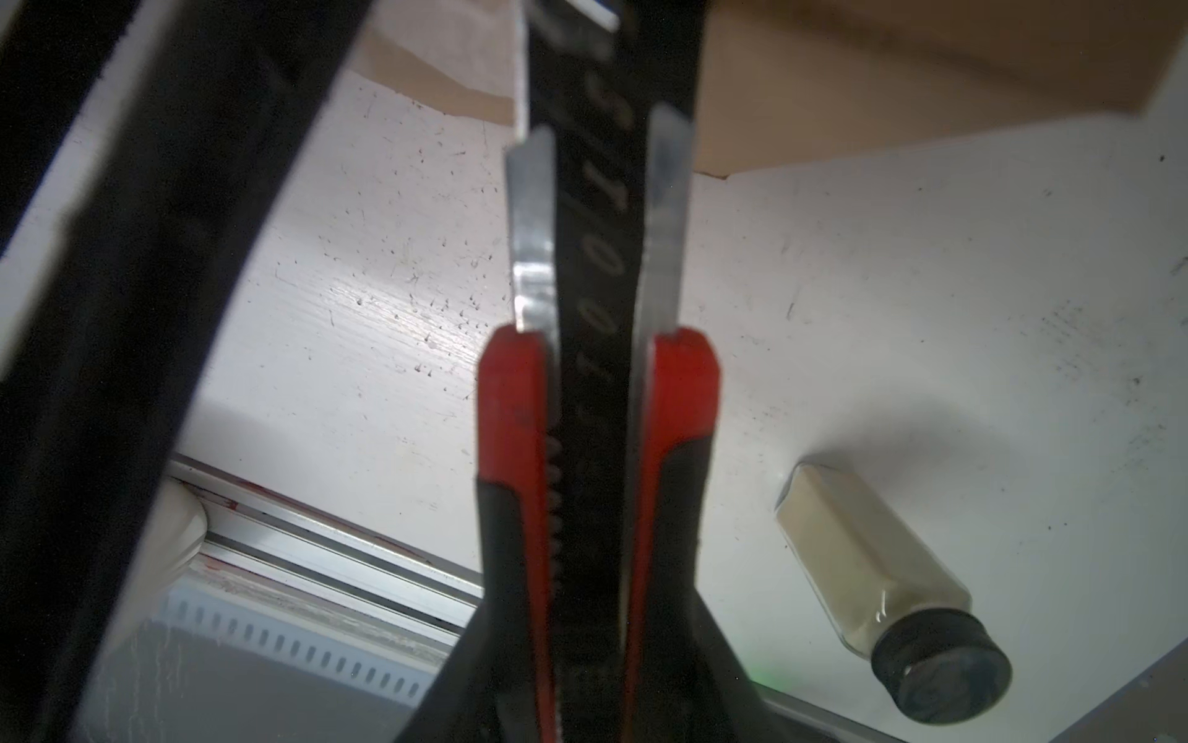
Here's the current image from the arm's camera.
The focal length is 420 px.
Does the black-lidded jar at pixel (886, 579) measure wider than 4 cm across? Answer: Yes.
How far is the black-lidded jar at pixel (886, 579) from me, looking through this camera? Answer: In this image, the depth of the black-lidded jar at pixel (886, 579) is roughly 17 cm.
